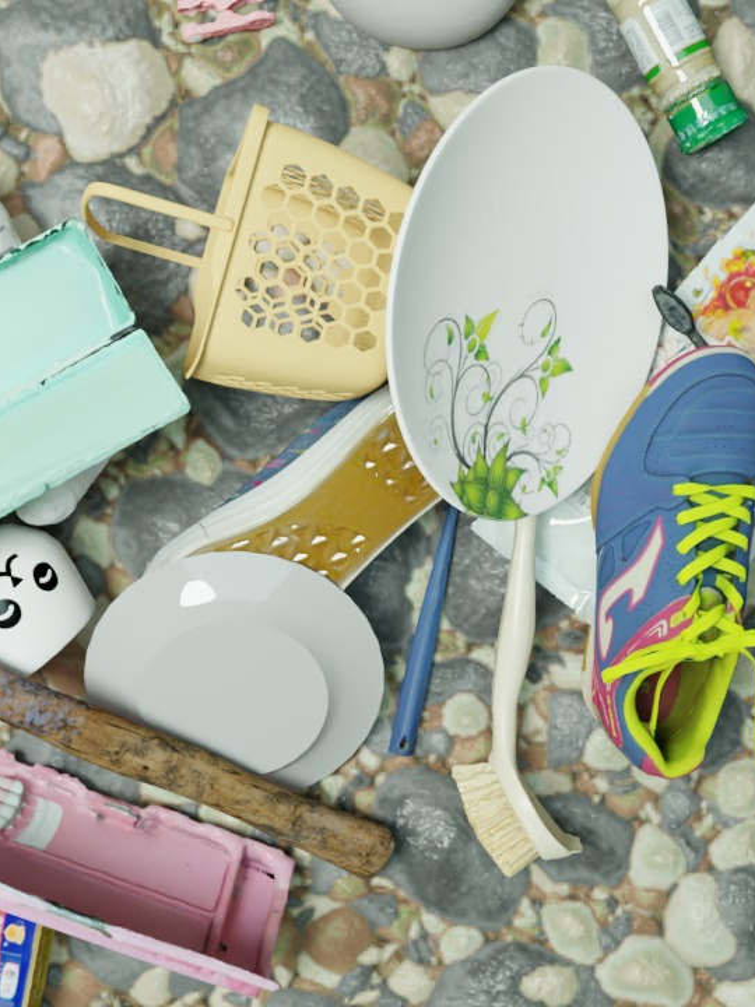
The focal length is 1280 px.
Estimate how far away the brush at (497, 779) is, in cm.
74.7
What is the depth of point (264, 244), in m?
0.61
